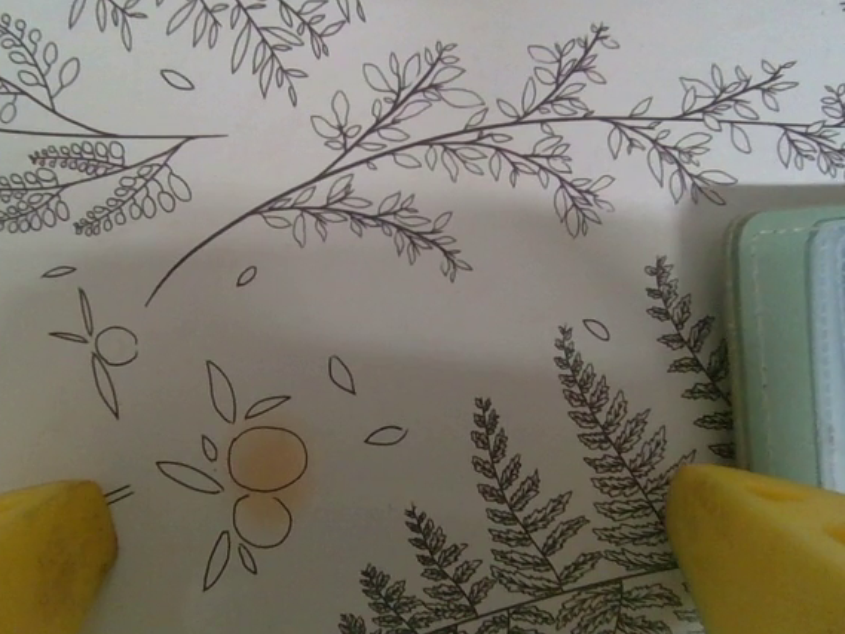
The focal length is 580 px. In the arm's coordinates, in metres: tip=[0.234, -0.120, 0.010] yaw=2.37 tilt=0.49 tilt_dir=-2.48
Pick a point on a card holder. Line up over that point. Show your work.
Card holder: pixel (787, 253)
Where the gripper would land: (385, 493)
Gap right in the picture ≈ 0.066 m
Gap up in the picture ≈ 0.039 m
Picture right, in the arm's axes = (cos(yaw), sin(yaw)) = (cos(2.37), sin(2.37)) = (-0.717, 0.697)
Picture up, in the arm's axes = (-sin(yaw), cos(yaw)) = (-0.697, -0.717)
Move = gap right × picture right + gap up × picture up = 0.066 × (-0.717, 0.697) + 0.039 × (-0.697, -0.717) = (-0.075, 0.018) m
Target = tip + move = (0.234, -0.120) + (-0.075, 0.018) = (0.159, -0.102) m
Length of the move = √((-0.075)² + 0.018²) = 0.077 m
Lined up already (within 0.02 m)? 0.077 ≥ 0.02, so no
